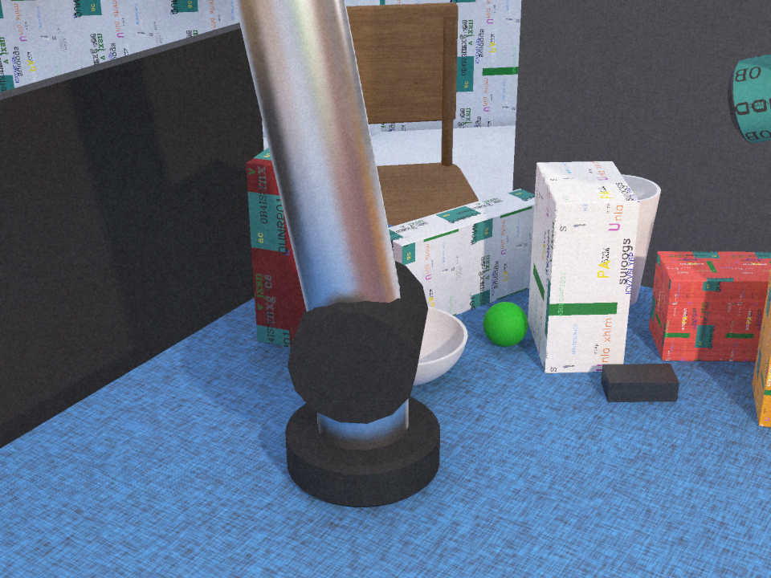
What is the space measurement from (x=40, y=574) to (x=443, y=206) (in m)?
1.817

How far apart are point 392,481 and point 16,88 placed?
529mm

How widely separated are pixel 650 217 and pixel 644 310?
9.3 cm

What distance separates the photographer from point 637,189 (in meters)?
1.049

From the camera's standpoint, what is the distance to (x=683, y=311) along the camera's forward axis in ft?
3.069

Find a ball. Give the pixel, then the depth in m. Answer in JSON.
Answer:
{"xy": [505, 323], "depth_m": 0.958}

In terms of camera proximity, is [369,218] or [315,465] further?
[315,465]

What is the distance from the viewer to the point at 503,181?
12.831ft

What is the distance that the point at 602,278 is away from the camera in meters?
0.901

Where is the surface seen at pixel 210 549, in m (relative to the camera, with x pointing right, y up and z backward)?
(-0.117, -0.174, -0.734)

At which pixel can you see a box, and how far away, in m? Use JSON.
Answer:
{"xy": [581, 265], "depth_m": 0.895}

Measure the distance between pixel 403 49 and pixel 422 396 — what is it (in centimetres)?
178.7

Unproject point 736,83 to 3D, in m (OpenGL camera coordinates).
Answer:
(0.215, 0.127, -0.676)

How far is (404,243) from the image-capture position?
0.966 meters

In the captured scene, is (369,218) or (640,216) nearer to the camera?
(369,218)

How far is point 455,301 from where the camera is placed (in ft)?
3.378

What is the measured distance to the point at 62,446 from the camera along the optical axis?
844 millimetres

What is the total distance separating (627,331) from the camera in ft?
3.300

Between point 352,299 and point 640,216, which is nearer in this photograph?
point 352,299
